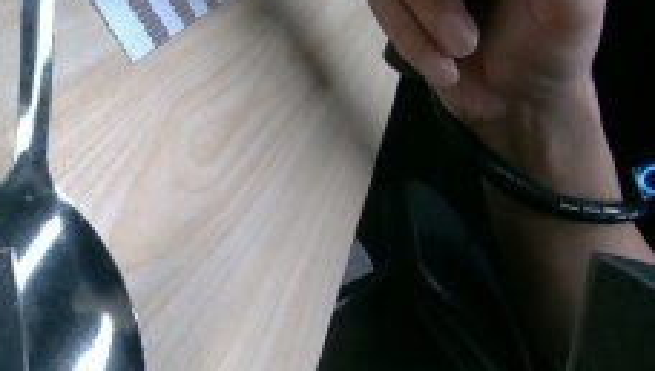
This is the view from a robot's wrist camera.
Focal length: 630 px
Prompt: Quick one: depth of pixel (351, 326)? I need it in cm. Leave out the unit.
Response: 41.4

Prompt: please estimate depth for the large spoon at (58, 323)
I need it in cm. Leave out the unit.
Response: 9.4

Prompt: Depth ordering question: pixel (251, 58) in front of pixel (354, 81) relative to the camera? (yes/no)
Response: Yes

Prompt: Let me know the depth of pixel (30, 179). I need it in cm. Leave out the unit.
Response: 10.2

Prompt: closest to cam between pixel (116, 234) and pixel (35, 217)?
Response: pixel (35, 217)

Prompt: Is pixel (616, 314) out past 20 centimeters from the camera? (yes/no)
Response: No

